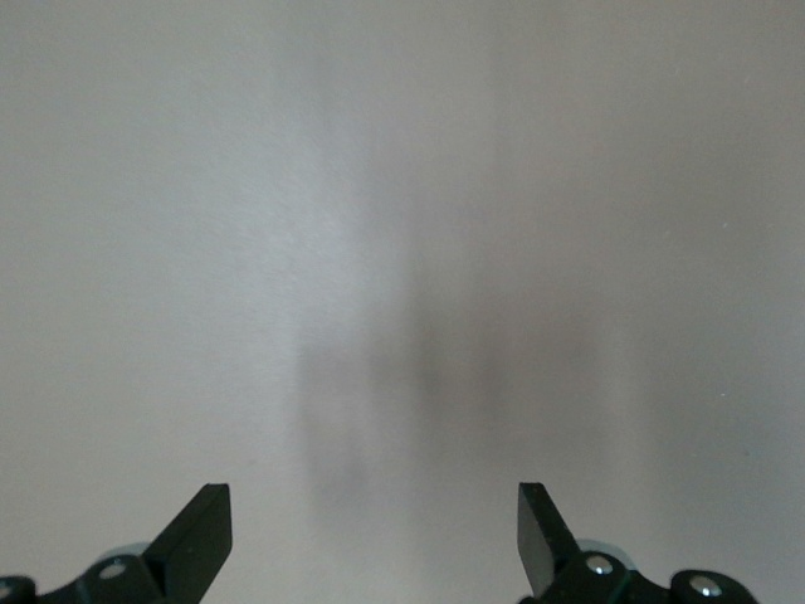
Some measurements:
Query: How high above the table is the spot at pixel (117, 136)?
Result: 0 millimeters
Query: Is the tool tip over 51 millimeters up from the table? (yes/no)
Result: Yes
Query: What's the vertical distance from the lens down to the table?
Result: 280 millimeters
